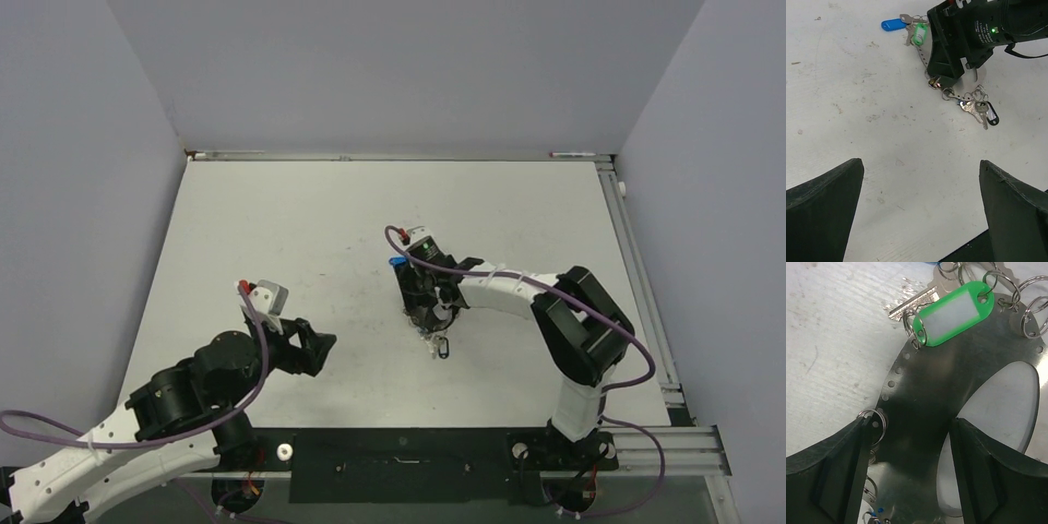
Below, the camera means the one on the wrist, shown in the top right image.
<question>I'm aiming for the green tag at (918,34): left or right from here?
A: right B: left</question>
<answer>B</answer>
<question>Right or left: which way to slide the gripper toward the blue tag at (892,25)?
A: right B: left</question>
<answer>B</answer>
<question>Tell me how far into the scene the green tag at (918,34) sits, measured from the camera.
A: 16.9 inches B: 8.0 inches</question>
<answer>A</answer>
